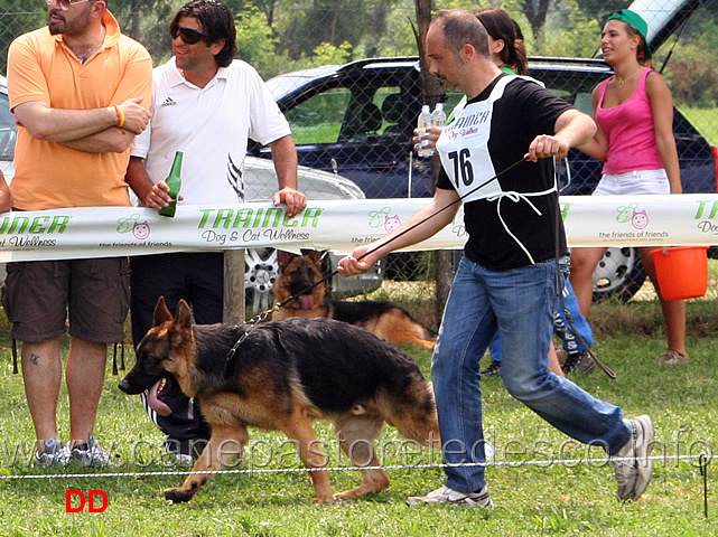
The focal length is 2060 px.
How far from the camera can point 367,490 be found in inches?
352

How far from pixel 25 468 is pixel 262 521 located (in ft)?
7.01

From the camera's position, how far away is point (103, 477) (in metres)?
9.09

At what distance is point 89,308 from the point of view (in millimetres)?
9602

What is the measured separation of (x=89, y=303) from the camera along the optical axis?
31.6 ft

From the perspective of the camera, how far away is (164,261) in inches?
396

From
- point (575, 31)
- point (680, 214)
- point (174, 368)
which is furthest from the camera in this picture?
point (575, 31)

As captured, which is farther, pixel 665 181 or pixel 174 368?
pixel 665 181

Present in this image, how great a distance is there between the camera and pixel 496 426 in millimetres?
10812

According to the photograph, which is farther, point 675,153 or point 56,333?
point 675,153

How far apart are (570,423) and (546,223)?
80 centimetres

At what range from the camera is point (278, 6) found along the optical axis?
94.4 feet

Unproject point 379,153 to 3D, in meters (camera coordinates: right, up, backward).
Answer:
(0.17, 0.96, -17.25)

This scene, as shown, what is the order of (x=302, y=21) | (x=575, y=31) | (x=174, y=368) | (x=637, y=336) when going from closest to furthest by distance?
(x=174, y=368), (x=637, y=336), (x=302, y=21), (x=575, y=31)

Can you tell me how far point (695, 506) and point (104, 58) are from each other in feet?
11.1

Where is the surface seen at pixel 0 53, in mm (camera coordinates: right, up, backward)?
(-3180, 1913, -18297)

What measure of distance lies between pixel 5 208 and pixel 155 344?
1.40m

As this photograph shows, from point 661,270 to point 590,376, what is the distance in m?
0.83

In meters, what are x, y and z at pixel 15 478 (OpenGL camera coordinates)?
(-1.45, -0.88, -8.68)

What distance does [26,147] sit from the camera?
942 centimetres

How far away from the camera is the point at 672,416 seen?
1118 centimetres

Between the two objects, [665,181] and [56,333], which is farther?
[665,181]

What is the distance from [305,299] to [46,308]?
5.12m
